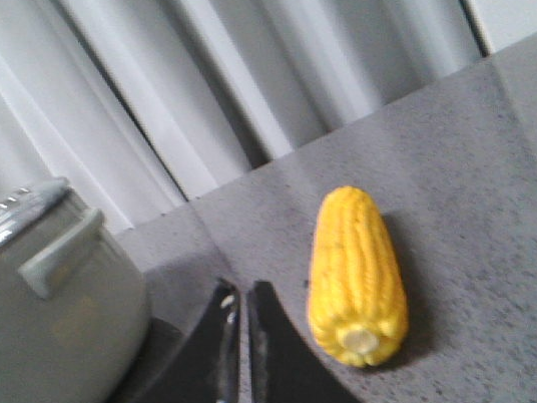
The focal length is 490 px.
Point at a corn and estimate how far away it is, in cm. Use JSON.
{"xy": [357, 309], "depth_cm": 24.2}
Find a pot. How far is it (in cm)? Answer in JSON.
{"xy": [31, 306], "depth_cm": 31.8}
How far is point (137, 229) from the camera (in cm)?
75.9
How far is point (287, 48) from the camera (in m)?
0.70
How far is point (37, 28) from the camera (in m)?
0.69
